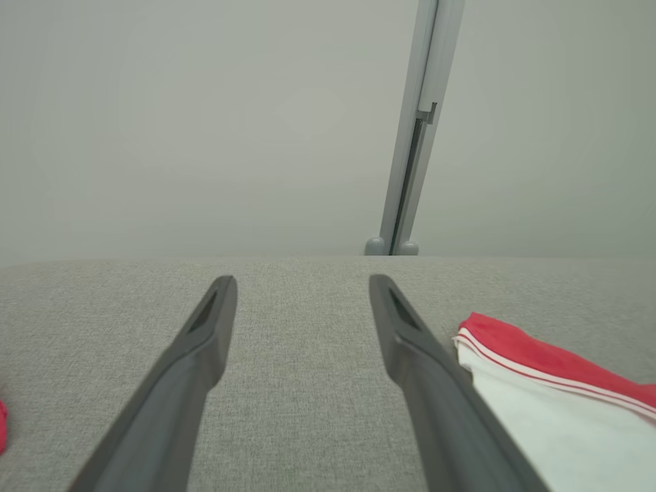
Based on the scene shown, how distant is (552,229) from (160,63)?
819mm

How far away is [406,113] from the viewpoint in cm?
61.1

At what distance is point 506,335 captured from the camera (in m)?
0.246

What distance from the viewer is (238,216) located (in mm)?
670

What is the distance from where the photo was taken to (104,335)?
0.782 feet

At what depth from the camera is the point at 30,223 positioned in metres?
0.633

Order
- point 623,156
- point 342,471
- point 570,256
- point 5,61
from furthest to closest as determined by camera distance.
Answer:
1. point 570,256
2. point 623,156
3. point 5,61
4. point 342,471

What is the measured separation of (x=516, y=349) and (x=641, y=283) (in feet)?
0.867

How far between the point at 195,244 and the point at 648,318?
0.696 meters

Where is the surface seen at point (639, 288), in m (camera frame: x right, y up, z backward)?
(0.341, -0.046, -0.368)

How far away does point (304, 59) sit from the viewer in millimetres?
553

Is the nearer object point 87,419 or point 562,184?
point 87,419

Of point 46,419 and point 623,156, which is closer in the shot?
point 46,419

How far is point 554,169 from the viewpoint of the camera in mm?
667

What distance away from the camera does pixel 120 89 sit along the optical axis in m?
0.543

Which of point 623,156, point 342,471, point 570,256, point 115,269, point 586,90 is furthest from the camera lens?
point 570,256

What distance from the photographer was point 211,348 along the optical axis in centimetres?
7.7

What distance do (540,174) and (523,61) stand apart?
21.4 cm

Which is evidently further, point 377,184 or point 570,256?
point 570,256

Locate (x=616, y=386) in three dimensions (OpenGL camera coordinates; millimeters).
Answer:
(188, -92, -216)

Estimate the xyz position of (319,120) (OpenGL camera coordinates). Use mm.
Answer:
(-16, 221, -600)

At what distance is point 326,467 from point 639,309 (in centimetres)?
34.4

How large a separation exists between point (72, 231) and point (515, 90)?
0.880 meters
